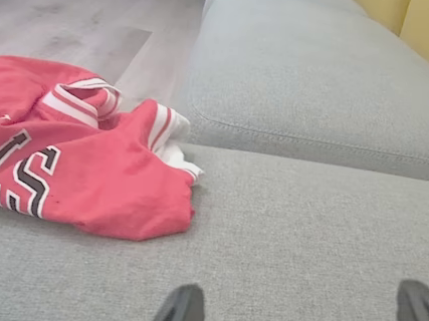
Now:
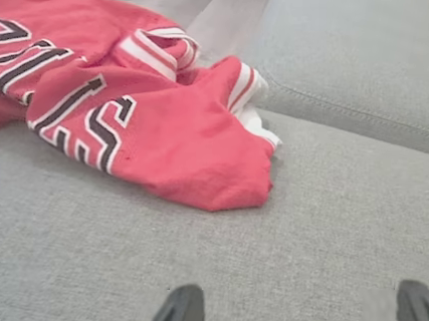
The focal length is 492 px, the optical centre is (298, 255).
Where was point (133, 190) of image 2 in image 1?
[64, 229]
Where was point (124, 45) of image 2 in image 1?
[45, 100]
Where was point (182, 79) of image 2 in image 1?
[105, 125]
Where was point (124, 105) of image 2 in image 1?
[49, 155]
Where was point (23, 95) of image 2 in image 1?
out of view
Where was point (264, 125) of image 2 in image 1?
[186, 158]
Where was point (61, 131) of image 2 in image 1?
out of view
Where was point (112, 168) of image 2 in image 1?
[42, 212]
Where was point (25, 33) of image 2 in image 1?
out of view
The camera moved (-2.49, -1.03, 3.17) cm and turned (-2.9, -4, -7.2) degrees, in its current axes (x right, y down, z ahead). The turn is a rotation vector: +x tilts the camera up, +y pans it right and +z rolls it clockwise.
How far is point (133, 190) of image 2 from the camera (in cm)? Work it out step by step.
Match in image 1: (64, 229)
Lens distortion: small
Without the rotation = (64, 229) rotated by (2.9, 4, 7.2) degrees = (110, 179)
Shift in x = 110 - 133 = -23 px
Pixels from centre = 110 - 298 = -188 px
Depth = (focal length · move right - pixels from centre · move ahead) / shift = (492 · (-2.49) - (-188) · 3.17) / (-23) = (-1225.08 - (-595.96)) / (-23) = -629.12 / (-23) = 27.4 cm
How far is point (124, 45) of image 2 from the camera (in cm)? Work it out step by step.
Match in image 1: (45, 100)
Lens distortion: small
Without the rotation = (45, 100) rotated by (2.9, 4, 7.2) degrees = (105, 49)
Shift in x = 105 - 124 = -19 px
Pixels from centre = 105 - 298 = -193 px
Depth = (focal length · move right - pixels from centre · move ahead) / shift = (492 · (-2.49) - (-193) · 3.17) / (-19) = (-1225.08 - (-611.81)) / (-19) = -613.27 / (-19) = 32.3 cm
